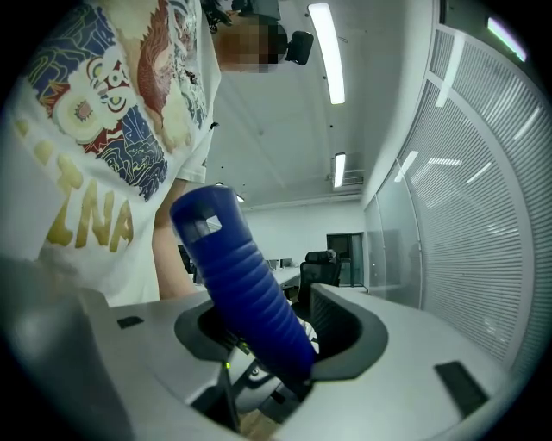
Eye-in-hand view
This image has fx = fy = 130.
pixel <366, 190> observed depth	3.38 meters.
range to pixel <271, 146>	3.21 meters.
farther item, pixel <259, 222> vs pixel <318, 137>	Pixel <259, 222>.
